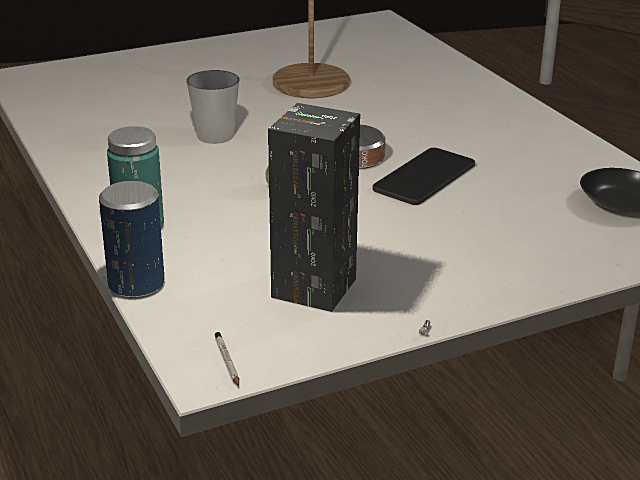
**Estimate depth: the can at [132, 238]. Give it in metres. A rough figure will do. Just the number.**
1.2

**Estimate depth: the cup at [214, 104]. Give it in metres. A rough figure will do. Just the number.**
1.6

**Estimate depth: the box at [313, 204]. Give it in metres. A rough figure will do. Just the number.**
1.2

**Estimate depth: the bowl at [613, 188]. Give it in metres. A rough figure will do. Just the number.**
1.5

